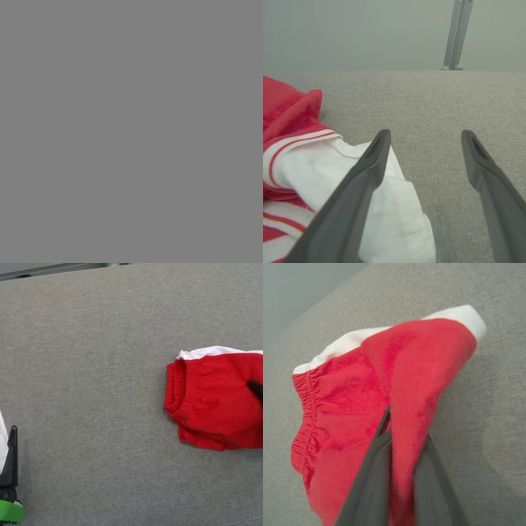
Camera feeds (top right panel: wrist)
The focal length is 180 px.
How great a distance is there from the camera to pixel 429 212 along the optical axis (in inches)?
5.54

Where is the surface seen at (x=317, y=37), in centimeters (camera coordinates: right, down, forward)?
(-23.7, -29.2, 57.4)

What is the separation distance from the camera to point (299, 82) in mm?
304

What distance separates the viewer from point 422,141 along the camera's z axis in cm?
19.2

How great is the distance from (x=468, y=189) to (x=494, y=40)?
28.36 inches

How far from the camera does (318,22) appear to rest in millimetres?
546

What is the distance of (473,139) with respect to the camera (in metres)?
0.09

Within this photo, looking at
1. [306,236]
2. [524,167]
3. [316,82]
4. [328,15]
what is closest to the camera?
[306,236]

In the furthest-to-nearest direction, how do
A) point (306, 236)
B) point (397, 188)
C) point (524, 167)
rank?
point (524, 167) → point (397, 188) → point (306, 236)

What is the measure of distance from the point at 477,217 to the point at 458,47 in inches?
26.30

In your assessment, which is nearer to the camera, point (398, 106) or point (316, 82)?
point (398, 106)

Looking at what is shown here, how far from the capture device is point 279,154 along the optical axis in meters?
0.12

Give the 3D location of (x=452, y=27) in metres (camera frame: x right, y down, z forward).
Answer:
(0.207, -0.369, 0.595)

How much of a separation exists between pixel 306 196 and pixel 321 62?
0.61m

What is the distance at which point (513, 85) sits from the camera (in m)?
0.30

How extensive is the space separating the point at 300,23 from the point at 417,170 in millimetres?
595

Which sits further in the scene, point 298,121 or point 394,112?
point 394,112

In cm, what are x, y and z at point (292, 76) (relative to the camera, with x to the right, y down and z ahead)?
(-17.4, -9.4, 32.6)

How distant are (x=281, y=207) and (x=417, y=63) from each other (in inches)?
25.26

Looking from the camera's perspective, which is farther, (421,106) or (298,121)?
(421,106)

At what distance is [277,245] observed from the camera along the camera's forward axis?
12.5cm

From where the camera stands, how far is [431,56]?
65.9 cm

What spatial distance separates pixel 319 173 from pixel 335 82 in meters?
0.21
